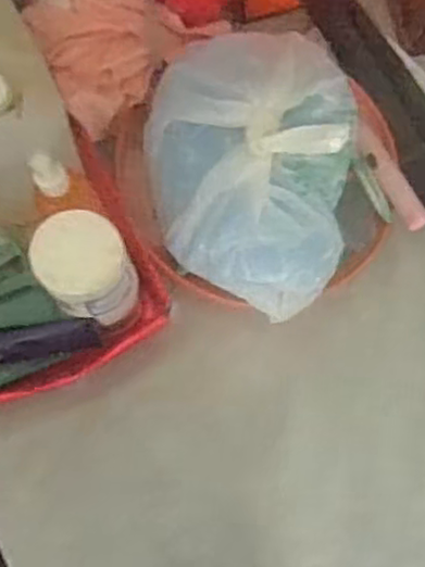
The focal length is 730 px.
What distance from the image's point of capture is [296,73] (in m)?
0.710

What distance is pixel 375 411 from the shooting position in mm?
765

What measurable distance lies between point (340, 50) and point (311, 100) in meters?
0.171

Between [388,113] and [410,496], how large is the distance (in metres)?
0.422

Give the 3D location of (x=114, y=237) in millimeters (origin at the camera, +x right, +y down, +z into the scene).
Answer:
(-83, -37, 673)

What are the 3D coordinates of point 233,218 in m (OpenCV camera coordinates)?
(0.021, -0.058, 0.703)

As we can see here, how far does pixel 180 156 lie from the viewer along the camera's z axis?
736mm

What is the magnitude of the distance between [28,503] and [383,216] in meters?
0.468

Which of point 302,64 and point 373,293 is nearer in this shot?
point 302,64

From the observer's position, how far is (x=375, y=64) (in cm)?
83.6

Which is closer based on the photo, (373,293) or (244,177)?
(244,177)

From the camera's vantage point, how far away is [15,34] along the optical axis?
0.667 metres

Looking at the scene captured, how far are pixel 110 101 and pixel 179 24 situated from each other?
10.4 centimetres

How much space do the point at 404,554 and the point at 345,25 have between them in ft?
1.906

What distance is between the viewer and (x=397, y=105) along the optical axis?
2.712 feet

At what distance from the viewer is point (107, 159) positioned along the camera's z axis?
814 mm

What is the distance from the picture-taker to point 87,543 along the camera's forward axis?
0.734 m

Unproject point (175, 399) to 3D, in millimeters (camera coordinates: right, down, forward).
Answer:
(-37, 122, 766)

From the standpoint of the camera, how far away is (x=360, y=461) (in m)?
0.752

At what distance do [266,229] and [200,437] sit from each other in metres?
0.230
